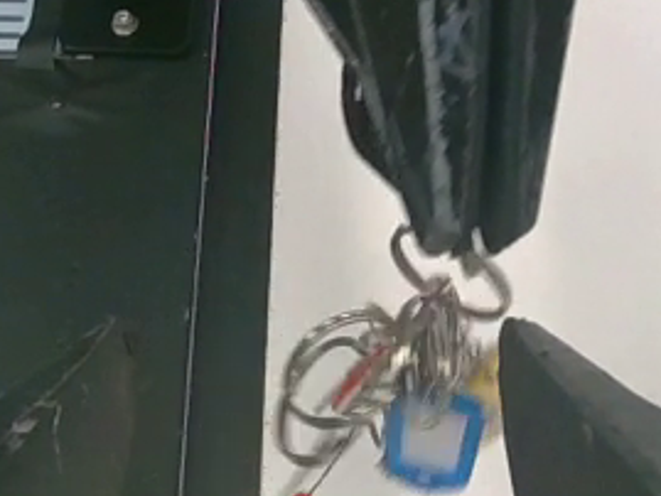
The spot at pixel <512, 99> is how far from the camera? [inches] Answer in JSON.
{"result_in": 5.0}
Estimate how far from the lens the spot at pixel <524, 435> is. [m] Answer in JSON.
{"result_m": 0.134}
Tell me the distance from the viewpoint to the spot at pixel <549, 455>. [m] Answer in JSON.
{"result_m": 0.121}
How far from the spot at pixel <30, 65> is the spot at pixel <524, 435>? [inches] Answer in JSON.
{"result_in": 16.7}
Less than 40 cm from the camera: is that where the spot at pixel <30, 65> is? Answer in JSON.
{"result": false}
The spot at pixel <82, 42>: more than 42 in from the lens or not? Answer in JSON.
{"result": false}
